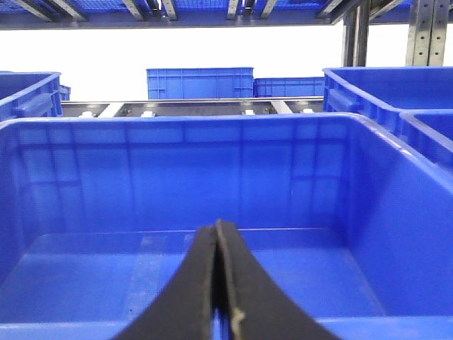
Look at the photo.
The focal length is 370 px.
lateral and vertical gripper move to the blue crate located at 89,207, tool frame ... Left 16 centimeters; down 17 centimeters.
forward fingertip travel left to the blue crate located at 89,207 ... 33 centimeters.
